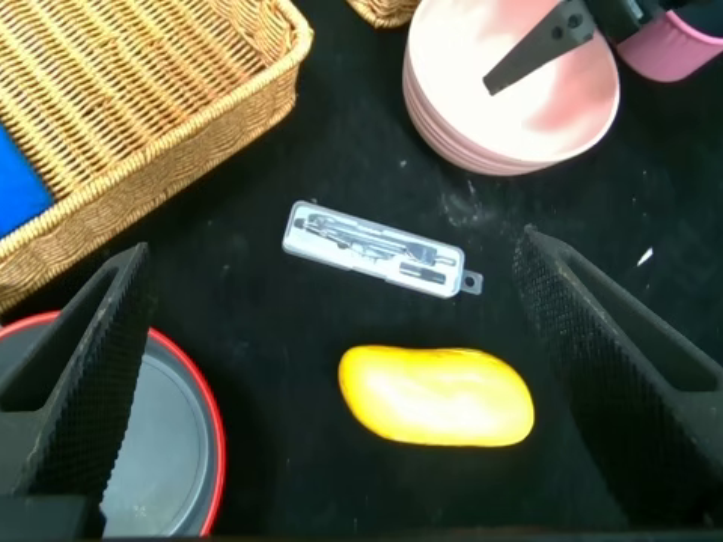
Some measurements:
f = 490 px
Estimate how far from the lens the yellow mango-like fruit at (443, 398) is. 0.278 meters.
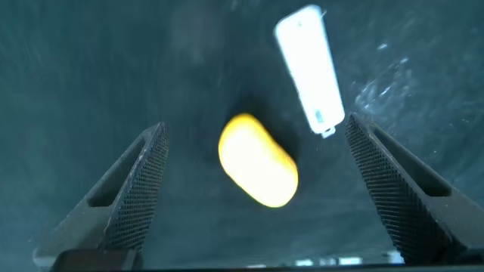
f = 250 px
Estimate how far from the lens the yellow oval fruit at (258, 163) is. 0.233 meters.
